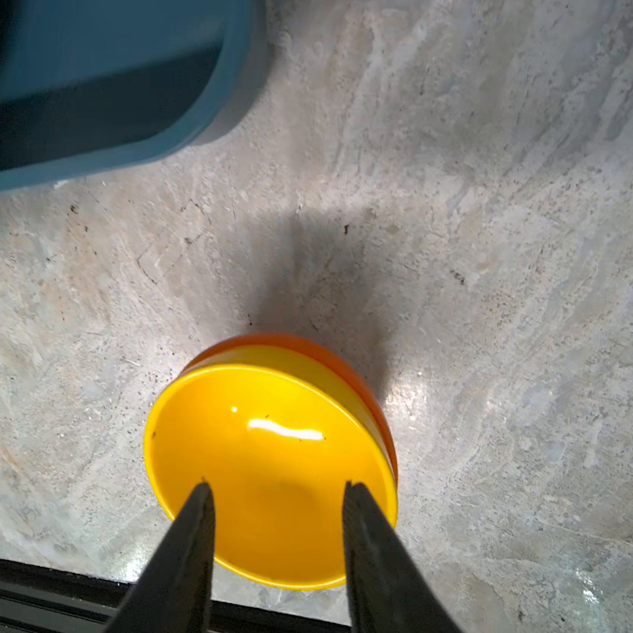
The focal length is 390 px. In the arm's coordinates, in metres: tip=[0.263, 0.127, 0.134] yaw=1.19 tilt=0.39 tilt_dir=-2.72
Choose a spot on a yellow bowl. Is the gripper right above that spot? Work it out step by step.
Yellow bowl: at (259, 423)
Where the gripper would land: (313, 397)
Offset right in the picture ≈ -0.037 m
Offset up in the picture ≈ -0.043 m
Picture right, in the arm's axes = (cos(yaw), sin(yaw)) = (cos(1.19), sin(1.19)) = (0.372, 0.928)
Picture up, in the arm's axes = (-sin(yaw), cos(yaw)) = (-0.928, 0.372)
Move = offset right × picture right + offset up × picture up = -0.037 × (0.372, 0.928) + (-0.043) × (-0.928, 0.372) = (0.026, -0.050) m
New position = tip + move = (0.263, 0.127) + (0.026, -0.050) = (0.289, 0.077) m
Length of the move = √(0.026² + (-0.050)²) = 0.056 m
Lined up (within 0.02 m)? 0.056 ≥ 0.02, so no
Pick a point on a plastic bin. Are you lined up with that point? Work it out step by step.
Plastic bin: at (128, 54)
Where the gripper would land: (313, 397)
Offset right in the picture ≈ -0.117 m
Offset up in the picture ≈ 0.138 m
Picture right, in the arm's axes = (cos(yaw), sin(yaw)) = (cos(1.19), sin(1.19)) = (0.372, 0.928)
Picture up, in the arm's axes = (-sin(yaw), cos(yaw)) = (-0.928, 0.372)
Move = offset right × picture right + offset up × picture up = -0.117 × (0.372, 0.928) + 0.138 × (-0.928, 0.372) = (-0.172, -0.057) m
New position = tip + move = (0.263, 0.127) + (-0.172, -0.057) = (0.091, 0.070) m
Length of the move = √((-0.172)² + (-0.057)²) = 0.181 m
Lined up (within 0.02 m)? 0.181 ≥ 0.02, so no
